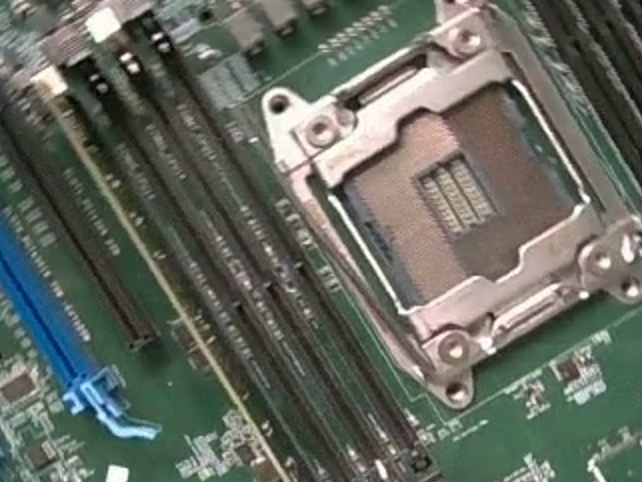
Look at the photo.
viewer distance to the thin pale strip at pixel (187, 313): 8.7 inches
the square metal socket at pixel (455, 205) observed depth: 8.8 inches
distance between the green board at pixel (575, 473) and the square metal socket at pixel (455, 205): 3.3 inches
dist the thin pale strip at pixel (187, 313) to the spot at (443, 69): 3.8 inches
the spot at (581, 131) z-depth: 8.9 inches
